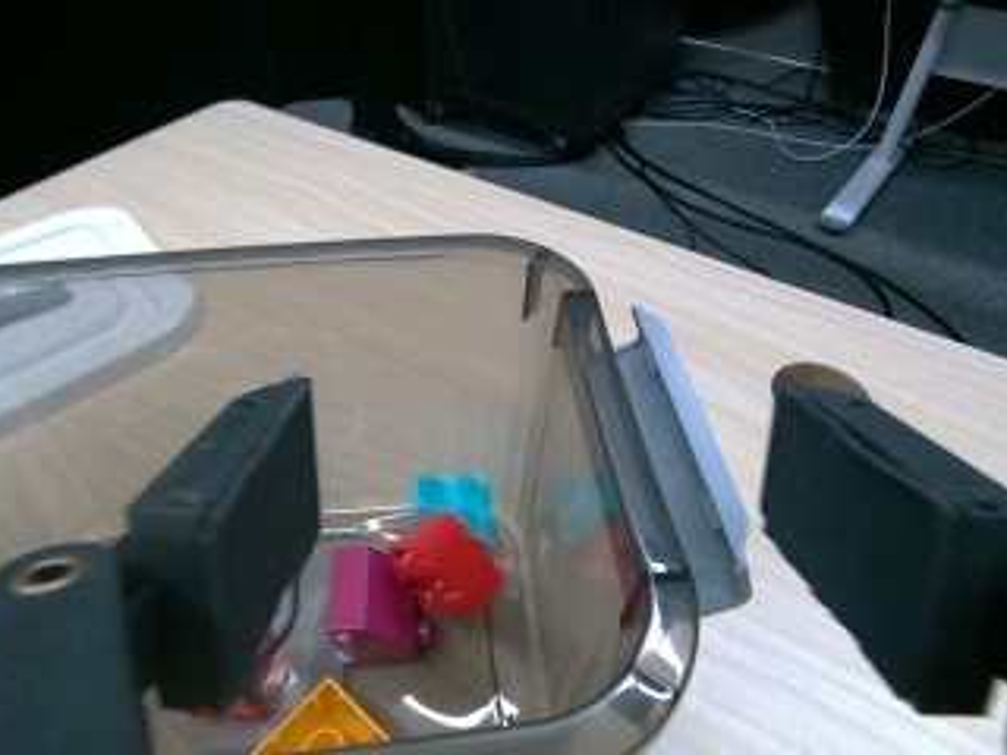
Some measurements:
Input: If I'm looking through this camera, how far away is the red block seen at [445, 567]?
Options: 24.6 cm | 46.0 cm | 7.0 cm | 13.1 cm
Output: 24.6 cm
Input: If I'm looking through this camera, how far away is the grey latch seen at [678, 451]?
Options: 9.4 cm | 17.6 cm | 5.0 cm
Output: 17.6 cm
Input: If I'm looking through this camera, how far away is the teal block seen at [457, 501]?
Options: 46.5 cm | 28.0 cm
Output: 28.0 cm
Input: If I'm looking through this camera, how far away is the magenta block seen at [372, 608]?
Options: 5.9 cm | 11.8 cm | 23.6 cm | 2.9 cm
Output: 23.6 cm
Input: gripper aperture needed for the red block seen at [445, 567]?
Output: 3.0 cm.
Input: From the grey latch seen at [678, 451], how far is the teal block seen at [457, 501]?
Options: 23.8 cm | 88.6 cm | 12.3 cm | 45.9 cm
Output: 12.3 cm
